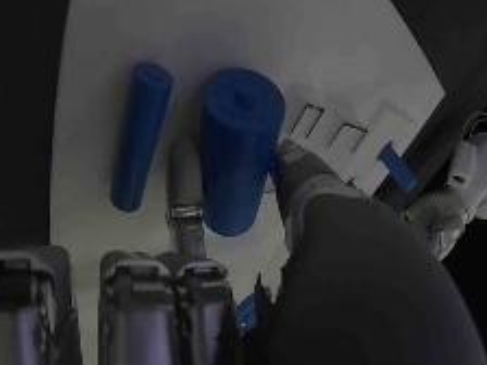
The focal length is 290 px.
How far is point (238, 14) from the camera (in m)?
0.106
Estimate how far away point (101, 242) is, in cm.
14.5
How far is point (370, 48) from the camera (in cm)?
16.7
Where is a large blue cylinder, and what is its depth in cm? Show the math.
Location: (242, 114)
Edge pixels: (201, 153), (272, 153)
Span in the image = 272 - 201 = 71 px
Physical span ≈ 2.9 cm
Depth = focal length * physical span / span in the image = 290 * 2.9 / 71 = 11.8 cm
